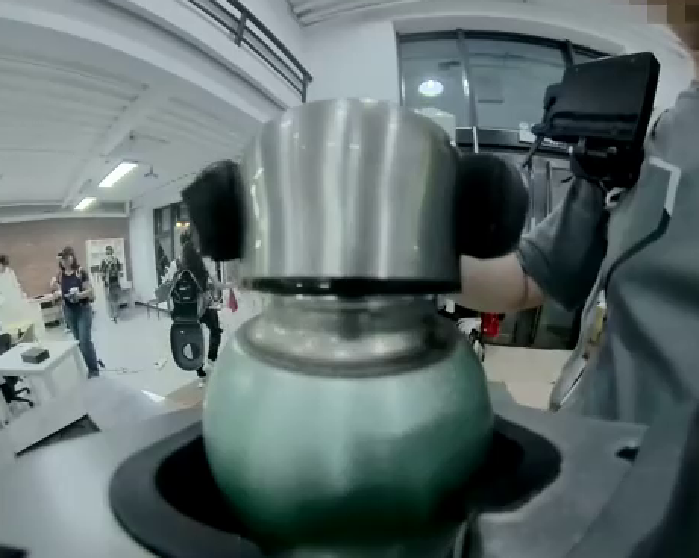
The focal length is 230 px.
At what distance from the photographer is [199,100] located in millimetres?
1315

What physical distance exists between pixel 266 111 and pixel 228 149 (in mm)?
1440

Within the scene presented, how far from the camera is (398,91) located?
2.51 m

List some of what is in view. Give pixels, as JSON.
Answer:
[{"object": "lid", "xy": [347, 194]}]

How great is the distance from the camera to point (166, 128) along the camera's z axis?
1.91 metres

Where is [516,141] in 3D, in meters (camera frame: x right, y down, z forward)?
(2.163, -1.801, 2.364)

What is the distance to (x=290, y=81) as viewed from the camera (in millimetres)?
2403

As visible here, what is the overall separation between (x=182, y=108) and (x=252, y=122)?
792 mm

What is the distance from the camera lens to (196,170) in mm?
3484

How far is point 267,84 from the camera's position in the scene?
5.425 ft

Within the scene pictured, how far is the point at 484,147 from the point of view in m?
2.52

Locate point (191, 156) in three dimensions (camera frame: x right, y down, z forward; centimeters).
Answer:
(-241.3, -191.2, 289.1)

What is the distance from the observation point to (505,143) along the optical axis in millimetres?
2408
